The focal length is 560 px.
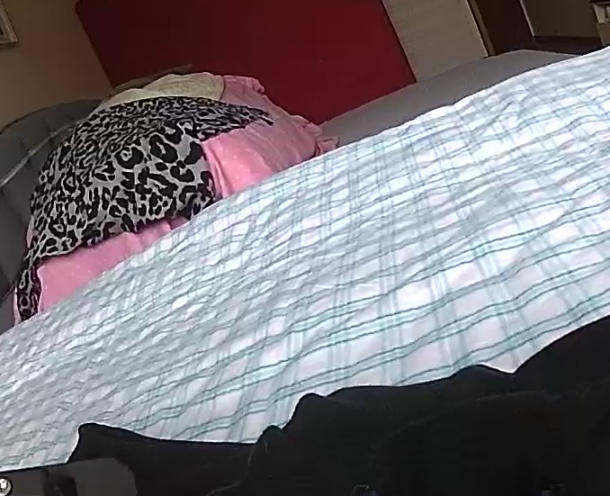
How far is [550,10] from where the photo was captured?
13.841 feet

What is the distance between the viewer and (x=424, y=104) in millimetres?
2072

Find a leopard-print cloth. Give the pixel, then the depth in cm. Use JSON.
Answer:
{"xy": [145, 179], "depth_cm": 117.6}

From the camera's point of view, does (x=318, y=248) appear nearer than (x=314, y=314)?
No

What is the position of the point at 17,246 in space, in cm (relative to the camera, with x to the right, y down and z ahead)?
(-103.6, -6.0, 180.1)

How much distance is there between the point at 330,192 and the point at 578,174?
1.006 ft

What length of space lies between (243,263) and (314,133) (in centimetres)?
170.8

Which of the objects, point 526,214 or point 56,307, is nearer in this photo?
point 526,214

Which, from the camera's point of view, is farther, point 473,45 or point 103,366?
point 473,45

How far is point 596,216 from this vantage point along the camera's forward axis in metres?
0.31

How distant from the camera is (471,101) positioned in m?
0.68

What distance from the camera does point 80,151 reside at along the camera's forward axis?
4.724ft

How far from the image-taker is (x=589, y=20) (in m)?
3.60

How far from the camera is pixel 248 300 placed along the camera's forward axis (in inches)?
19.68

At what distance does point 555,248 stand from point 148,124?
1210 mm

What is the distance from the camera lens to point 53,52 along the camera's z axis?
10.100 feet

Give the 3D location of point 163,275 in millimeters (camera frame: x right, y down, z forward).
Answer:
(-184, 28, 703)

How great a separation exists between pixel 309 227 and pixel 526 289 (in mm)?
332
